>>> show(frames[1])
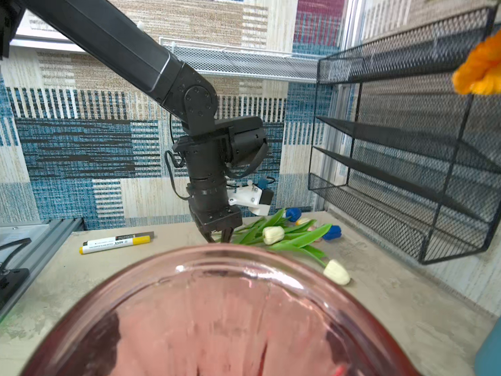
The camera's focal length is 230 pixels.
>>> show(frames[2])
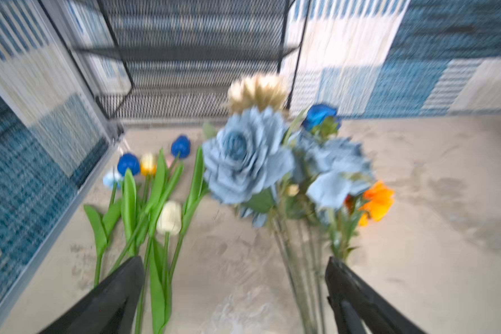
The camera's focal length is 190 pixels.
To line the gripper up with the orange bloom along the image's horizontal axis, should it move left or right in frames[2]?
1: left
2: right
2
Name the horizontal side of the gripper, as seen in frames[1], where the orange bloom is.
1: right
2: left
1
